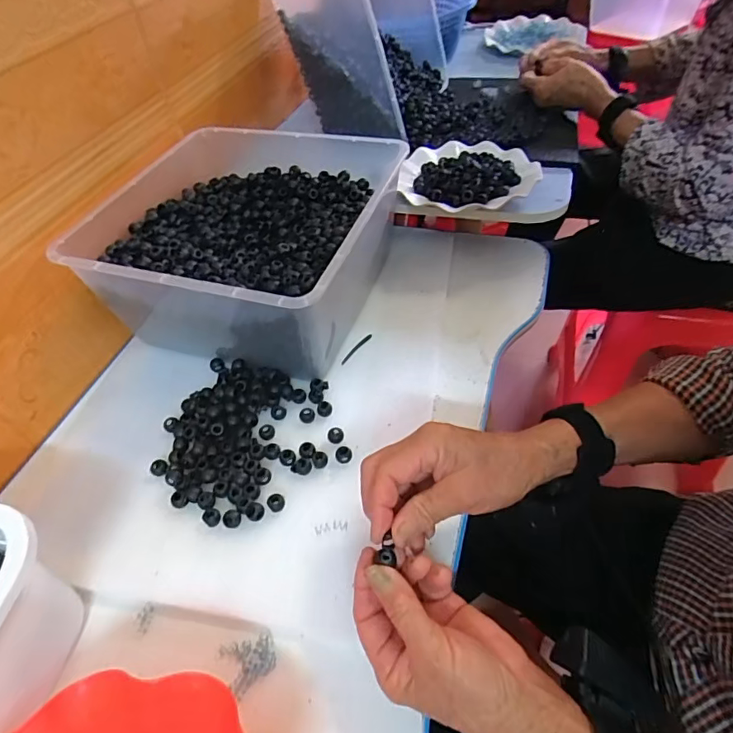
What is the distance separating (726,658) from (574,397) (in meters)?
0.723

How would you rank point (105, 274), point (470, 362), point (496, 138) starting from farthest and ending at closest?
point (496, 138) > point (470, 362) > point (105, 274)

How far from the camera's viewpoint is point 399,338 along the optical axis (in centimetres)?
56.3

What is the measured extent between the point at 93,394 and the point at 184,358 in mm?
105

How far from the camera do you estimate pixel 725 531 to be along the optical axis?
1.378 feet

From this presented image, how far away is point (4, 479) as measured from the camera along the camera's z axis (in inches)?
18.87

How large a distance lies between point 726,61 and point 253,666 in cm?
82.5

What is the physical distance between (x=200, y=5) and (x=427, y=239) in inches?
16.67

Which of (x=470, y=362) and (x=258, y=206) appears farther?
(x=258, y=206)

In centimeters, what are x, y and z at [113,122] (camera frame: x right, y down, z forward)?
(-28.3, -27.3, 54.5)

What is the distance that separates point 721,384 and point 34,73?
0.651m

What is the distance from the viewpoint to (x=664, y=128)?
65.1 centimetres

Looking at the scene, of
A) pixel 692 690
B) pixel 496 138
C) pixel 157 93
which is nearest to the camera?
pixel 692 690

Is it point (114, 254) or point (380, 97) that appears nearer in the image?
point (114, 254)

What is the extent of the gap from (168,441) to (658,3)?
1.925m

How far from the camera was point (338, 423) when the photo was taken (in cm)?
48.3

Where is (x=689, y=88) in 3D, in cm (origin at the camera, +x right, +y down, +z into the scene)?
(43.5, -37.4, 65.4)

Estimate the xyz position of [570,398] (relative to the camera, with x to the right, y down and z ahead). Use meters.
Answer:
(0.436, 0.068, 1.037)

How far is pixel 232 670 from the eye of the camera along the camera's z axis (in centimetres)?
35.9

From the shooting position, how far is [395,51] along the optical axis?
33.99 inches

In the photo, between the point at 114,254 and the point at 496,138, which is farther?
the point at 496,138

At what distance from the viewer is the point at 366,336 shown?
1.839 ft

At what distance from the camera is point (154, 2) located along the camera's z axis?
1.818 feet
